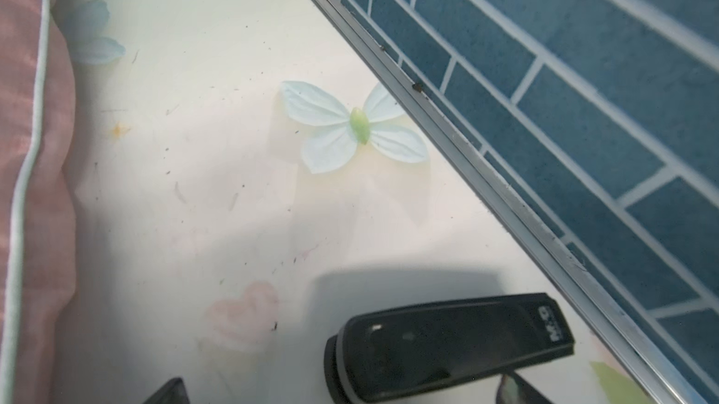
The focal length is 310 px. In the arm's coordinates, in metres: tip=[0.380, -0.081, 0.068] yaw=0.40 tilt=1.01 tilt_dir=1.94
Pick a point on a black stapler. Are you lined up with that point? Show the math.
Black stapler: pixel (447, 345)
Going straight down, the gripper lands at: (327, 392)
Gap right in the picture ≈ 0.044 m
Gap up in the picture ≈ 0.013 m
Picture right, in the arm's axes = (cos(yaw), sin(yaw)) = (cos(0.40), sin(0.40)) = (0.921, 0.389)
Picture up, in the arm's axes = (-sin(yaw), cos(yaw)) = (-0.389, 0.921)
Move = gap right × picture right + gap up × picture up = 0.044 × (0.921, 0.389) + 0.013 × (-0.389, 0.921) = (0.035, 0.029) m
New position = tip + move = (0.380, -0.081) + (0.035, 0.029) = (0.415, -0.052) m
Length of the move = √(0.035² + 0.029²) = 0.045 m
Lined up (within 0.02 m)? 0.045 ≥ 0.02, so no
